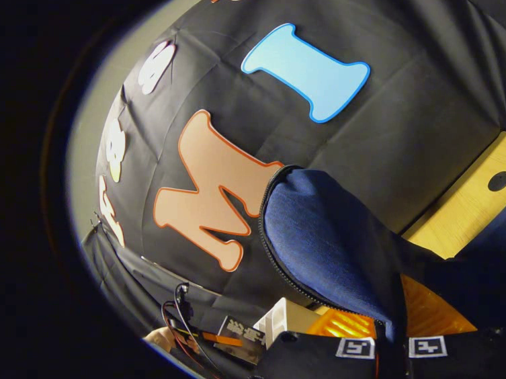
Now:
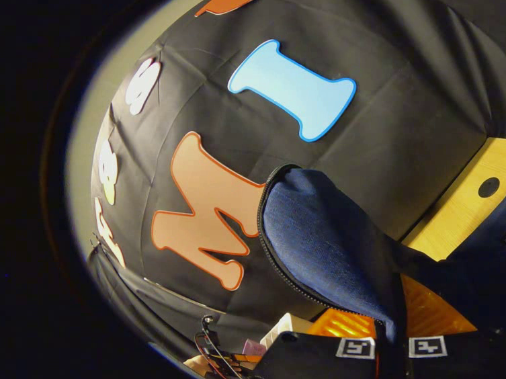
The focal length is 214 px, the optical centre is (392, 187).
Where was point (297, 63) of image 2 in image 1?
[312, 46]
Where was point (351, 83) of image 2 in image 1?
[365, 67]
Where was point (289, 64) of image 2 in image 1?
[304, 46]
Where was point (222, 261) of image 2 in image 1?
[222, 241]
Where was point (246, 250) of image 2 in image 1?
[247, 230]
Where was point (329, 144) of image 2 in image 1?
[339, 127]
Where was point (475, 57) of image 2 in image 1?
[492, 49]
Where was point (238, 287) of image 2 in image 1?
[236, 269]
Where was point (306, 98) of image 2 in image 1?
[318, 80]
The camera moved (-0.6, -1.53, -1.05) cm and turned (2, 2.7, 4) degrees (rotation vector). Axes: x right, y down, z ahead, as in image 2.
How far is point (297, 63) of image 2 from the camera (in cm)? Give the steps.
Match in image 1: (312, 46)
Lens distortion: too large to triangulate
Depth by eye ≈ 36.4 cm
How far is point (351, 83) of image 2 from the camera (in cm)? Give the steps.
Match in image 1: (365, 67)
Lens distortion: too large to triangulate
Depth by eye ≈ 40.1 cm
